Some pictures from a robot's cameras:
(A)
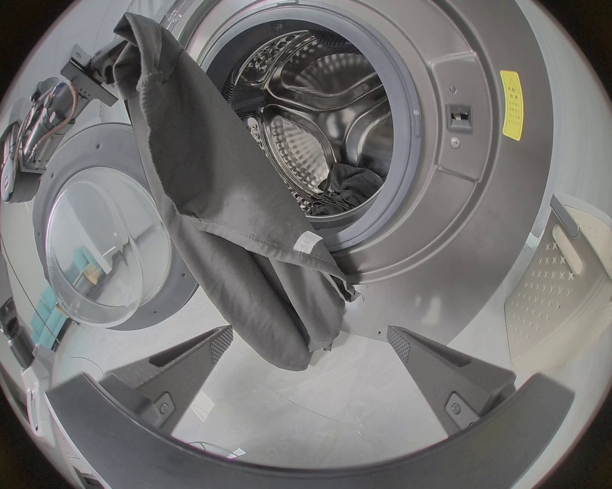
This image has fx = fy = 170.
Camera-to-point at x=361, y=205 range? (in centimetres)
25.8 cm.

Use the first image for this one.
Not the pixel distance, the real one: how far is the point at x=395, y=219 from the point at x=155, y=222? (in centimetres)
39.3 cm.

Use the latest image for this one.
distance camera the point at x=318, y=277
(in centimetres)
22.7 cm.

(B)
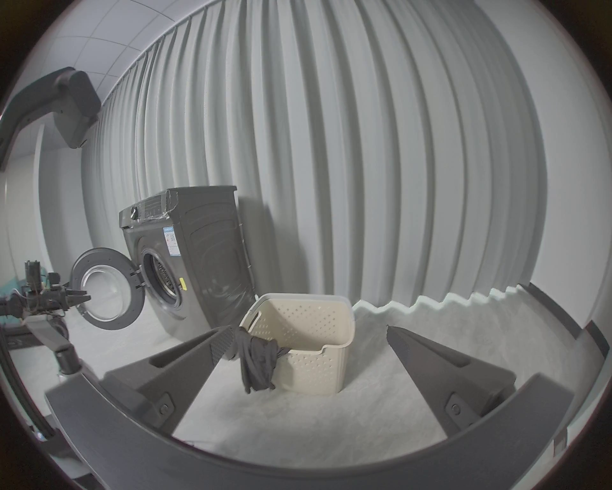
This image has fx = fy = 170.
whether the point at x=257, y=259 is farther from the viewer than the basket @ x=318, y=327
Yes.

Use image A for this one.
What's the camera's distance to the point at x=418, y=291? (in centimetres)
21.0 cm.

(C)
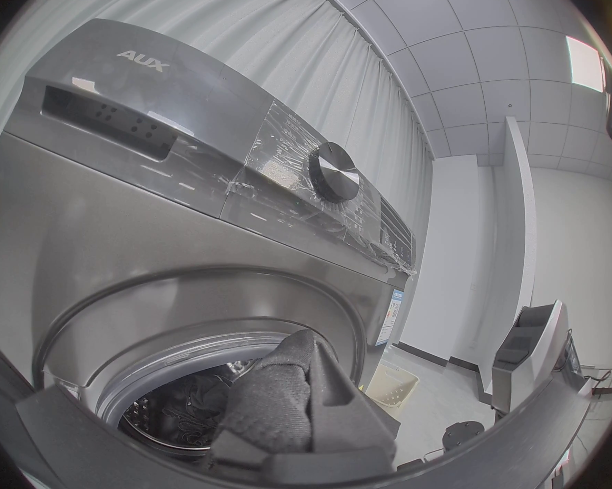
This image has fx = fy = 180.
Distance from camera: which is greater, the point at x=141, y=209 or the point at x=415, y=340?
The point at x=415, y=340.

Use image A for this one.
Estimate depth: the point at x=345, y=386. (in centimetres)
31.8 cm.

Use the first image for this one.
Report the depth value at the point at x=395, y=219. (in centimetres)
16.5 cm.

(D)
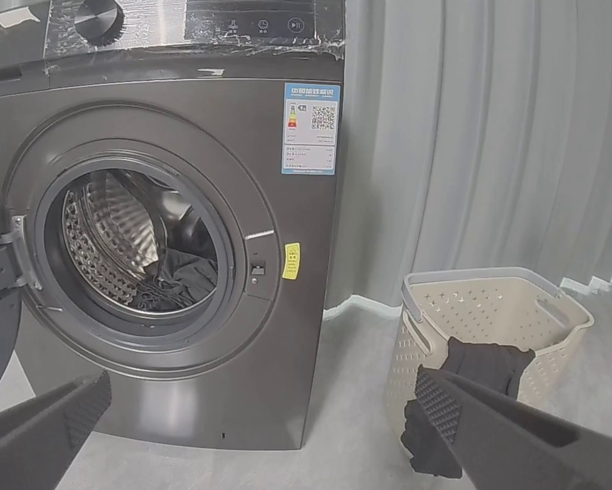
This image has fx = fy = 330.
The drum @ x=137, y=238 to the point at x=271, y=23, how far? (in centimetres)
58.1 cm.

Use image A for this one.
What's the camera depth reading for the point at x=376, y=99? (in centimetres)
28.1 cm.

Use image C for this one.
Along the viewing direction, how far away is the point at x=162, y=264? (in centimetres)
9.5 cm.

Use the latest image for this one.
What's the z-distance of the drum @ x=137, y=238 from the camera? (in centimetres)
69.7 cm.

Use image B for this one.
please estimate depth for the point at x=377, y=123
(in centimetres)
68.8 cm.

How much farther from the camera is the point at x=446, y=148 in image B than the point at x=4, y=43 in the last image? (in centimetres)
38.4 cm.

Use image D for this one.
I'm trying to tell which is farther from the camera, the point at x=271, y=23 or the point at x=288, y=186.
The point at x=288, y=186.

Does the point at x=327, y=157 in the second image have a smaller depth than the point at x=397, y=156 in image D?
Yes.

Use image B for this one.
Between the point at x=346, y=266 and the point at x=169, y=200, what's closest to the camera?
The point at x=169, y=200.

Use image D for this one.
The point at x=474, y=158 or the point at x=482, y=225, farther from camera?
The point at x=482, y=225.

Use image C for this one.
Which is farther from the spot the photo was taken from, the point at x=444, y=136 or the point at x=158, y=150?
The point at x=444, y=136.

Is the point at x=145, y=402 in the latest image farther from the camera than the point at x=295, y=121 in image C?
Yes.

